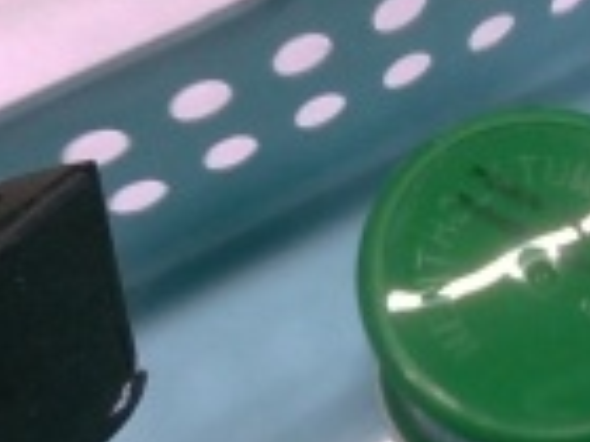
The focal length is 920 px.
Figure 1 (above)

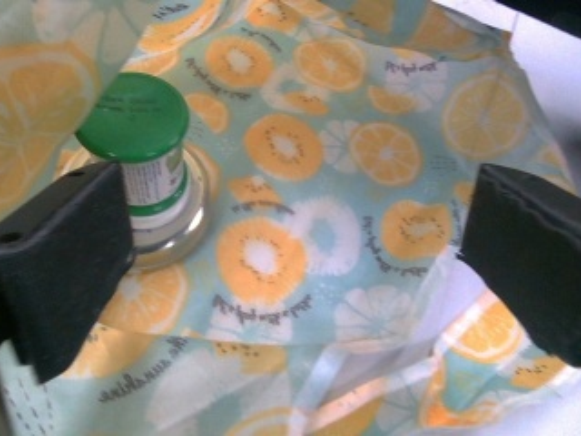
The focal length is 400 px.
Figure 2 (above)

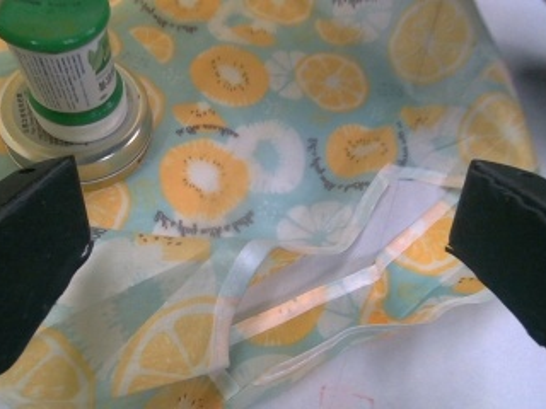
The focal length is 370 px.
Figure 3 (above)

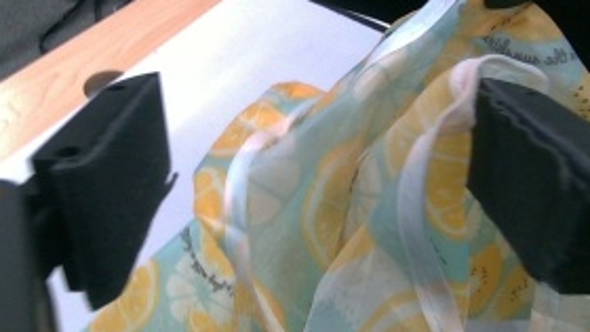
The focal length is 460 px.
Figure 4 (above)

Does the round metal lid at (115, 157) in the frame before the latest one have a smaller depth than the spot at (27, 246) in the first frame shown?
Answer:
Nope
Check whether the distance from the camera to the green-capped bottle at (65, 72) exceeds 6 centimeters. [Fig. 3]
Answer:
Yep
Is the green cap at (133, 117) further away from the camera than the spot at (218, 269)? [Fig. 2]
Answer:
Nope
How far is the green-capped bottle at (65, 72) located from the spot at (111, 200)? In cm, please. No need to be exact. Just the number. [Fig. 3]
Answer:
6
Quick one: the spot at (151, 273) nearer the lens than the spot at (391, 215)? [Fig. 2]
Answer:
Yep
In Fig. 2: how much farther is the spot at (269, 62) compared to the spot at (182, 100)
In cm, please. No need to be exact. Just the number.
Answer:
12
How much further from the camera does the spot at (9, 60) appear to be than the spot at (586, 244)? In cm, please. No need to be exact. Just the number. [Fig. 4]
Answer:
124
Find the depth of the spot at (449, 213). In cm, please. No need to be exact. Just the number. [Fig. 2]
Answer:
24
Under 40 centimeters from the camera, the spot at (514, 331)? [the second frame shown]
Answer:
Yep
